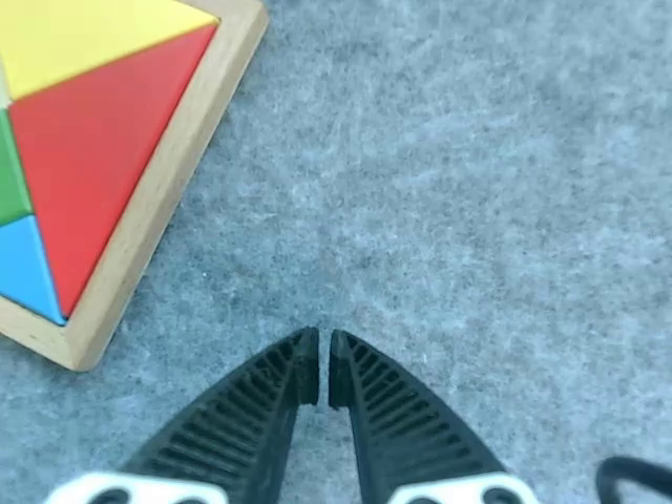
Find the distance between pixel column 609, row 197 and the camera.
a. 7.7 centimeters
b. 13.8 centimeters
b
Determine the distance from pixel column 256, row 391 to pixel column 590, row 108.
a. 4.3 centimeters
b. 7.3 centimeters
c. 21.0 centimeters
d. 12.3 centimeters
d
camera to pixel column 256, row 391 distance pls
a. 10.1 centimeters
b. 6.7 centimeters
a
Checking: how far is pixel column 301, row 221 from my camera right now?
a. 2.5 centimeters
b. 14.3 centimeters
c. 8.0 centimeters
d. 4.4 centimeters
b
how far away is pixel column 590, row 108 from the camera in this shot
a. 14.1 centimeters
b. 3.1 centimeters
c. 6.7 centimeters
a
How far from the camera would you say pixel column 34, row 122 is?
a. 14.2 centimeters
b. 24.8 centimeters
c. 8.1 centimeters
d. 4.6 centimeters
a
